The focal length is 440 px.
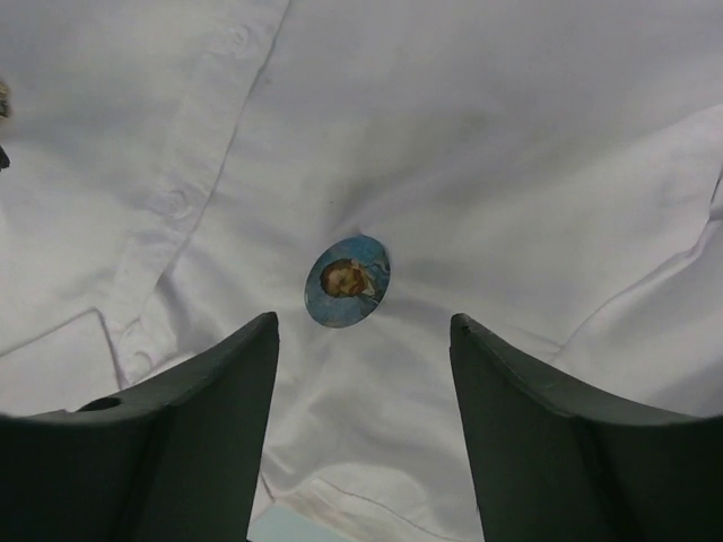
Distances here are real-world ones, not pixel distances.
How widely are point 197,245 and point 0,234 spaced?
103 mm

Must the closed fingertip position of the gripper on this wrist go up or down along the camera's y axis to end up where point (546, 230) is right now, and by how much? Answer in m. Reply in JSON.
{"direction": "up", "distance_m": 0.034}

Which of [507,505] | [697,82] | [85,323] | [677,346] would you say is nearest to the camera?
[507,505]

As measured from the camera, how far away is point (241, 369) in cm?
10.7

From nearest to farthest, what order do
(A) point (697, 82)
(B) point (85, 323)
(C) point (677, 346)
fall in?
(A) point (697, 82) < (C) point (677, 346) < (B) point (85, 323)

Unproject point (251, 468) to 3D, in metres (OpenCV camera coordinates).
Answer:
(-0.031, 0.051, 0.116)

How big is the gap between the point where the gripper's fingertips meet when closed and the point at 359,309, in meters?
0.043

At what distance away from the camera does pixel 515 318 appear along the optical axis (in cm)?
18.8

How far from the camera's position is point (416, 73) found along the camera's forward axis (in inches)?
7.21

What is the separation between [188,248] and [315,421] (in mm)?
99

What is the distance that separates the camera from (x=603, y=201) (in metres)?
0.173

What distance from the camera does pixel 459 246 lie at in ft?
0.603

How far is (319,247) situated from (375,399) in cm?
7.3

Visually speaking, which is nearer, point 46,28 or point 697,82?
point 697,82

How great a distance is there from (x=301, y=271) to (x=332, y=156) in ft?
0.173

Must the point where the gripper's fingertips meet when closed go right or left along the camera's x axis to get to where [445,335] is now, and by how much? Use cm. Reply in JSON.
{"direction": "right", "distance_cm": 3.5}

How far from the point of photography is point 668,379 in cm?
19.0

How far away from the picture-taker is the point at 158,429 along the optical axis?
0.066 meters

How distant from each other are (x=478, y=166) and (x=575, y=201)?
41 mm

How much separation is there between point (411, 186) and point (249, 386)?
0.112 m

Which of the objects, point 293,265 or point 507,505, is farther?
point 293,265

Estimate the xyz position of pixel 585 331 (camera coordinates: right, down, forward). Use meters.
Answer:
(0.094, 0.025, 0.188)

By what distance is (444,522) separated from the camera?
0.202 meters

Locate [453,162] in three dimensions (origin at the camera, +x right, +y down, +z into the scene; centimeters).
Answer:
(3.6, -4.7, 18.5)

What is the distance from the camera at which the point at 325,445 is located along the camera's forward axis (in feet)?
0.665

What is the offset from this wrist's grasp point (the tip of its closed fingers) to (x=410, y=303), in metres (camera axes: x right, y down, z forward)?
(0.020, -0.004, 0.039)
